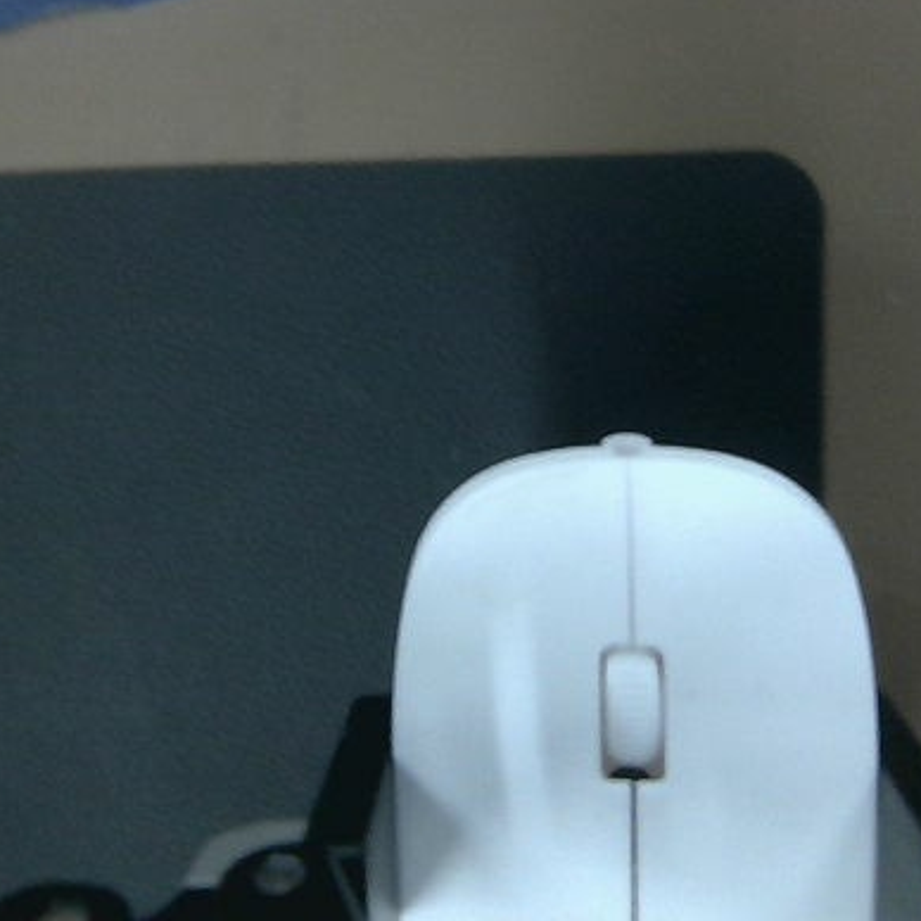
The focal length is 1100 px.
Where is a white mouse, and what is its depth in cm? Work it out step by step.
Pixel: (634, 672)
Edges: (395, 677), (872, 677)
Size in the image = 872 − 395 = 477 px
Actual size ≈ 5.6 cm
Distance = focal length × actual size ÷ size in the image = 1100 × 5.6 ÷ 477 = 12.9 cm
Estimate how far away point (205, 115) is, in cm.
18.5
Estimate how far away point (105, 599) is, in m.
0.196
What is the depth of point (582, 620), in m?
0.127
